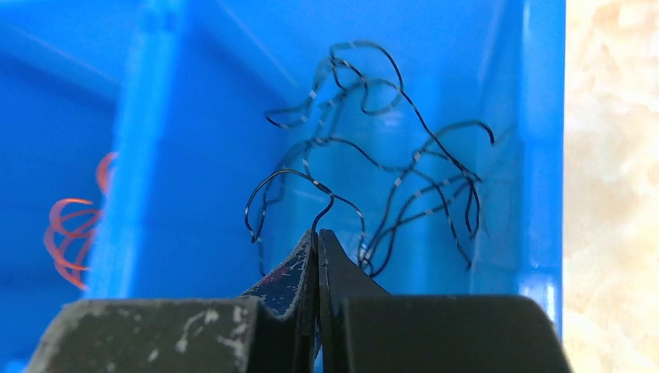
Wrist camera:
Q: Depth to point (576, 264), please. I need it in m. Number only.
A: 0.176
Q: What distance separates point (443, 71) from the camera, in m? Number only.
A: 0.196
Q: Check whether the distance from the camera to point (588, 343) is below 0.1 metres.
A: nope
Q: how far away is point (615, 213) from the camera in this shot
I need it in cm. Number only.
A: 17.4
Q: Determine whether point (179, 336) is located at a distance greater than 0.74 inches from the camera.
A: yep
